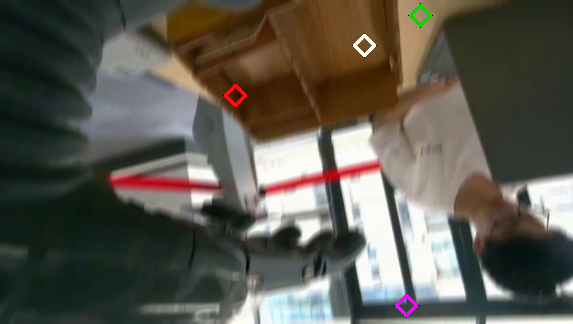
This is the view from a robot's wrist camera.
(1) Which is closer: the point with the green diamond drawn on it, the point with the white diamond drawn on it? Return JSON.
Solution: {"value": "point with the white diamond drawn on it"}
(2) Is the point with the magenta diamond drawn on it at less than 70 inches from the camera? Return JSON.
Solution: {"value": false}
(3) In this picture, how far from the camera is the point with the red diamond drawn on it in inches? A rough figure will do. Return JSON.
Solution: {"value_in": 15}
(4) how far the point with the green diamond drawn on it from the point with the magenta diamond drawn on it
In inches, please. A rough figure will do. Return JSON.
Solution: {"value_in": 131}
